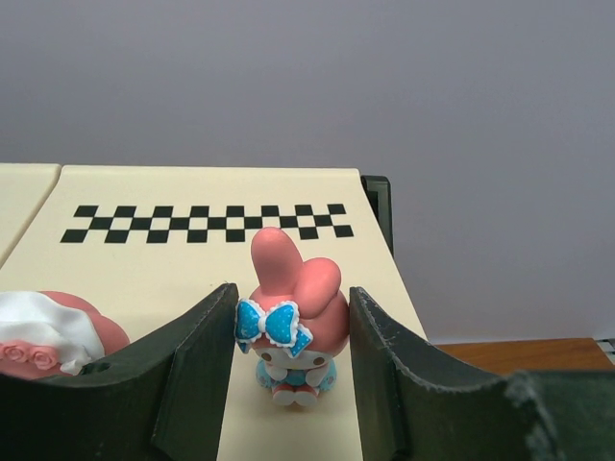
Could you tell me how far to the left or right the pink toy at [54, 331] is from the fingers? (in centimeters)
Left by 7.5 centimetres.
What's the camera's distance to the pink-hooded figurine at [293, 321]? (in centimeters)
12.7 centimetres.
